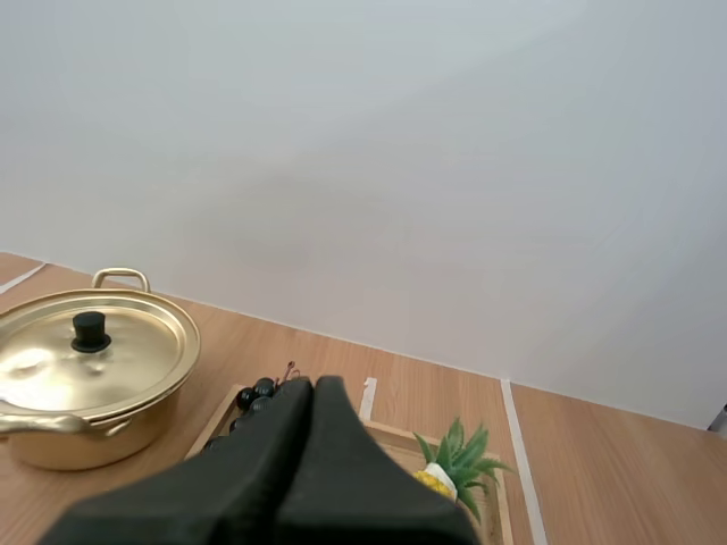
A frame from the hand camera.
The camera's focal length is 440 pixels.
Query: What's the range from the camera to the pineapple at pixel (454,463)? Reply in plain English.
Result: 13.4 in, roughly.
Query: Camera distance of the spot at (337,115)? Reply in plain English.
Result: Approximately 17.4 in.
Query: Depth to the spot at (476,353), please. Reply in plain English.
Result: Depth: 21.4 in.
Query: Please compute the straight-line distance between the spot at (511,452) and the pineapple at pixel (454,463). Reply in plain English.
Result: Roughly 5.4 in in a straight line.
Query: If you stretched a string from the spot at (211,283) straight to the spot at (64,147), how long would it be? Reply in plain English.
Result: They're about 8.9 in apart.
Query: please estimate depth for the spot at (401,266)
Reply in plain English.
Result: Roughly 20.0 in.
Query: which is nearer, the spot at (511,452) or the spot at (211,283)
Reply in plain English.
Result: The spot at (511,452) is closer to the camera.
